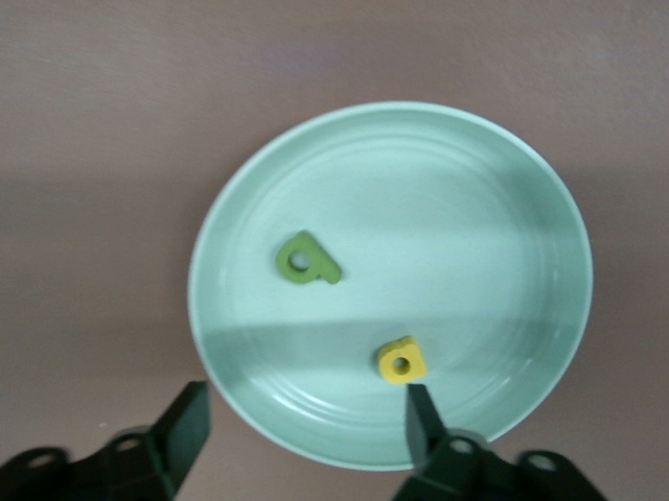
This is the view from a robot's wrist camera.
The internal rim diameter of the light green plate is 19cm.
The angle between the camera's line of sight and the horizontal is 73 deg.
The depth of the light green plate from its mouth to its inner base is 2cm.
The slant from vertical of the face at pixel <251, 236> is 70 deg.
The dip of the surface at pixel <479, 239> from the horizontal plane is 3 deg.
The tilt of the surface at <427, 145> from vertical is 59 deg.
